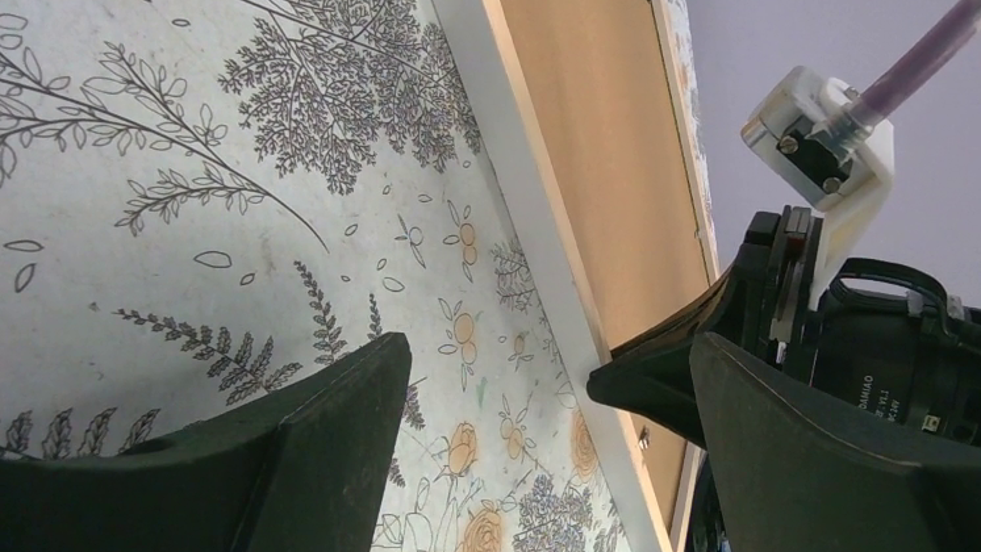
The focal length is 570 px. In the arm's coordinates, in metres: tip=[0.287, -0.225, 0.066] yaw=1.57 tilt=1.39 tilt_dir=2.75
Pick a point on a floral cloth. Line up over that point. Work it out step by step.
Floral cloth: pixel (253, 212)
Where the gripper would land: (380, 349)
Gap right in the image ≈ -0.049 m
Gap up in the image ≈ 0.028 m
Image right, in the arm's axes = (cos(yaw), sin(yaw)) = (cos(1.57), sin(1.57)) = (0.001, 1.000)
Image up, in the arm's axes = (-sin(yaw), cos(yaw)) = (-1.000, 0.001)
Move = gap right × image right + gap up × image up = -0.049 × (0.001, 1.000) + 0.028 × (-1.000, 0.001) = (-0.028, -0.049) m
Target = tip + move = (0.287, -0.225) + (-0.028, -0.049) = (0.259, -0.274) m
Length of the move = √((-0.028)² + (-0.049)²) = 0.056 m
Lined up to begin with (within 0.02 m)? 0.056 ≥ 0.02, so no
